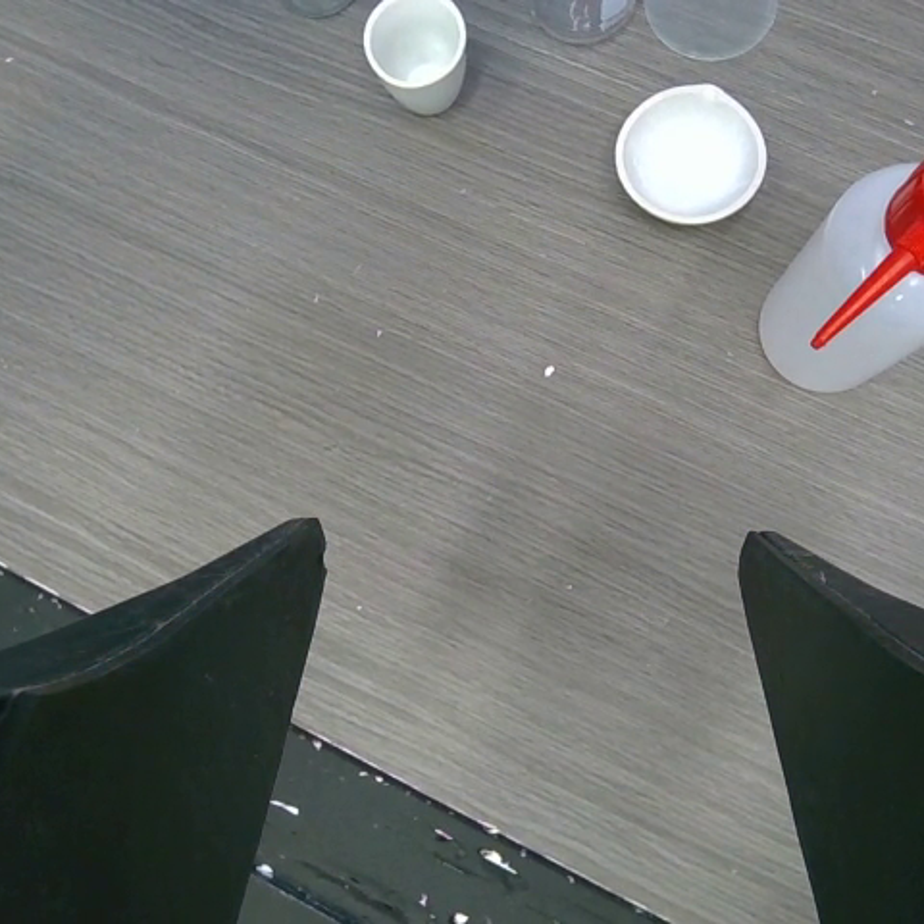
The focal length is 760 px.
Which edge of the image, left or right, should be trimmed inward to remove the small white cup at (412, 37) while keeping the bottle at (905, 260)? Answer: left
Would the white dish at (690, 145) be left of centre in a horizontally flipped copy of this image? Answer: yes
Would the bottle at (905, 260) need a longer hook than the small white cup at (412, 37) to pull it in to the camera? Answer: no
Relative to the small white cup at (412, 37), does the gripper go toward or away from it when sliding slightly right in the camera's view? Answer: away from
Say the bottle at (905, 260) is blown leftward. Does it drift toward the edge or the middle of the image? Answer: the middle
